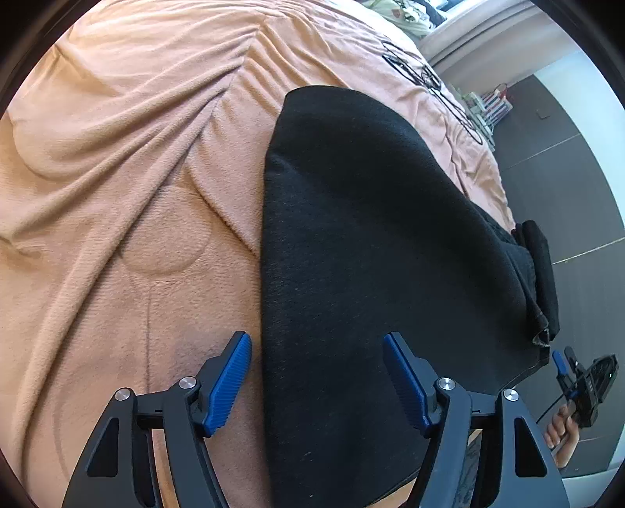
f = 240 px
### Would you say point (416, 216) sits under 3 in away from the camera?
No.

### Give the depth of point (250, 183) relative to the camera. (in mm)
Roughly 143 mm.

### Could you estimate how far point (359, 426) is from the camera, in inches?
Roughly 5 in.

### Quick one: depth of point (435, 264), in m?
Roughly 0.17 m.

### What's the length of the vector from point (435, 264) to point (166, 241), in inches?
Roughly 7 in.

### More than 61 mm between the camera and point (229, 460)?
Yes.

